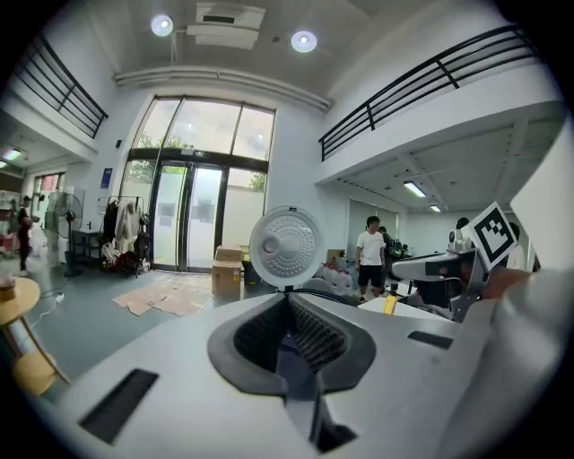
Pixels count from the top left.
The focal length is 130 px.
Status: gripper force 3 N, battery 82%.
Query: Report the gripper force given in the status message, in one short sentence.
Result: The gripper force is 3 N.
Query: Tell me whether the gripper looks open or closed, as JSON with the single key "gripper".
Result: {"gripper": "closed"}
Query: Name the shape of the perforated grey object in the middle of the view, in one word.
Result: Round
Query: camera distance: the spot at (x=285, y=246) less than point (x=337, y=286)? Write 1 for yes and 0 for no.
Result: 1
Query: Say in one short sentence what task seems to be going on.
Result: The gripper seems to be holding up or moving a round, perforated grey disc.
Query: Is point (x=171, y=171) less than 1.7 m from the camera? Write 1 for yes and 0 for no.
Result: 0
